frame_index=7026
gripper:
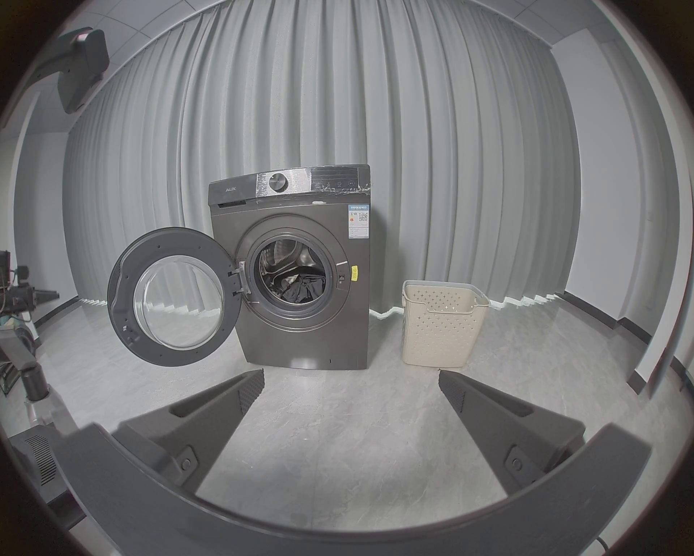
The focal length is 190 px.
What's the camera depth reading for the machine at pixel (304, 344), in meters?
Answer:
0.760 meters.
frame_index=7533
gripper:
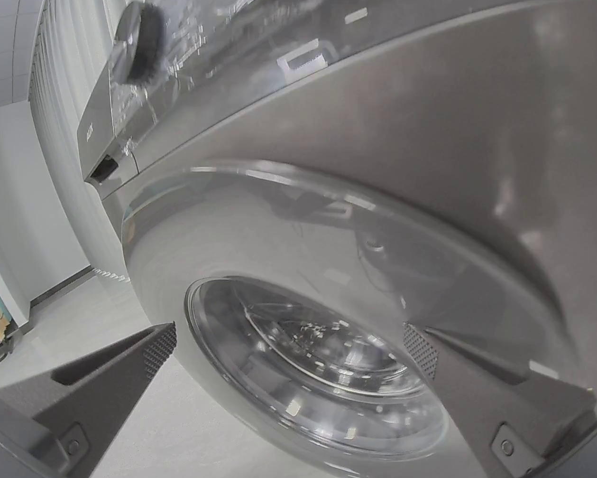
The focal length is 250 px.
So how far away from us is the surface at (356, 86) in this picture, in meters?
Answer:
0.080 meters.
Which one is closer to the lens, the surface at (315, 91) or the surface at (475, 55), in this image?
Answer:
The surface at (475, 55).
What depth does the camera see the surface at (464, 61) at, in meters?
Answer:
0.059 meters.
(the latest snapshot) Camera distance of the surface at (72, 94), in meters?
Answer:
1.164 meters.
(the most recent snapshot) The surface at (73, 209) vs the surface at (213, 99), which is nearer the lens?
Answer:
The surface at (213, 99).
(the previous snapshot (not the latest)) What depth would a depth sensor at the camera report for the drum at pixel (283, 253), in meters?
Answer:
0.910 meters.
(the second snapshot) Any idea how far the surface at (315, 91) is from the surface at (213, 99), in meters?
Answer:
0.058 meters.
